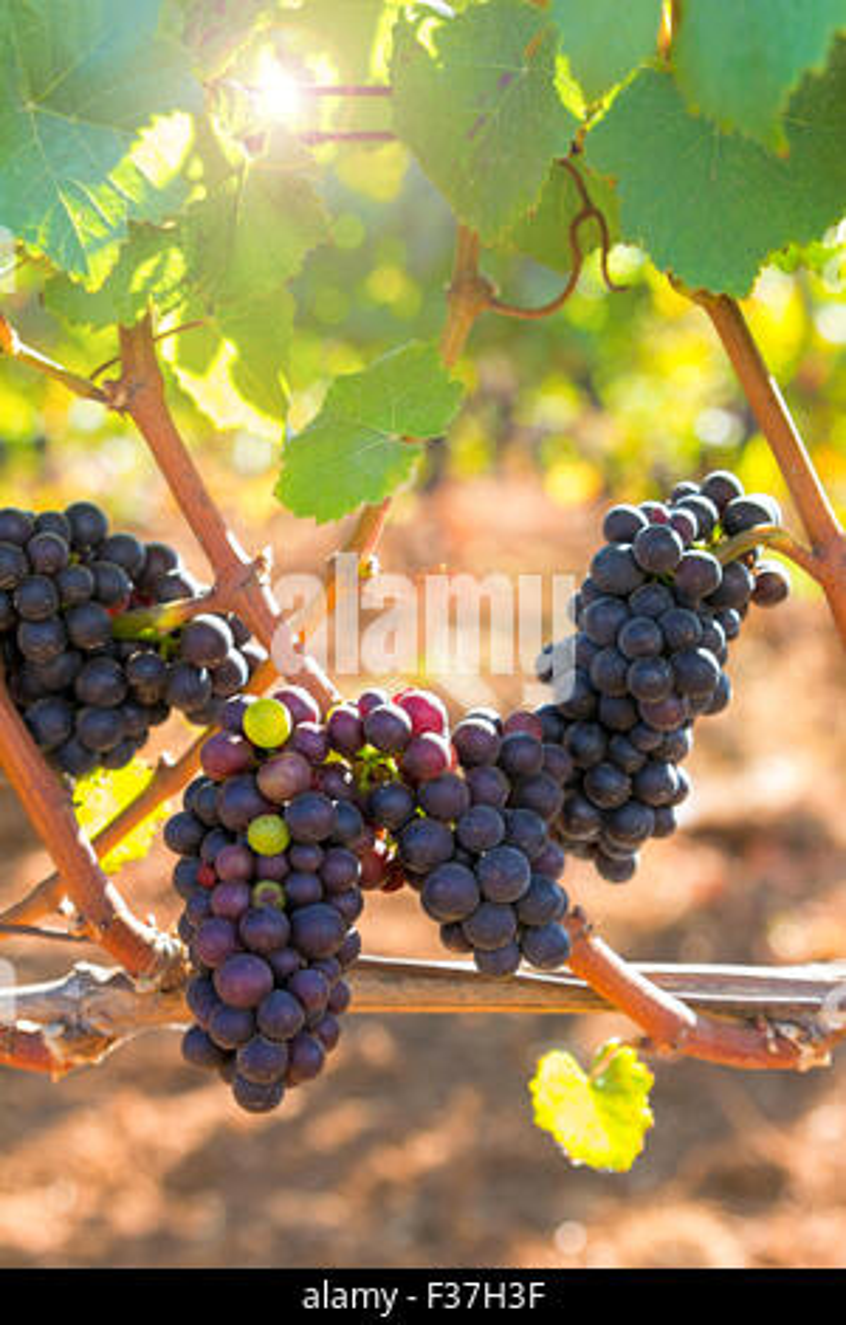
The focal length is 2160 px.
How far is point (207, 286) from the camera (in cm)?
70.1
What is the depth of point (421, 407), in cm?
67.1
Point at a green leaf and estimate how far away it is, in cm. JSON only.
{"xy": [368, 432], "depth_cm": 67.2}
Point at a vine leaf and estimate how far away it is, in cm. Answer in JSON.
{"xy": [246, 283], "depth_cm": 70.8}
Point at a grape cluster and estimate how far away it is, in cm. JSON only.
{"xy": [266, 897], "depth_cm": 58.8}
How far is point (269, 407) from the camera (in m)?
0.768
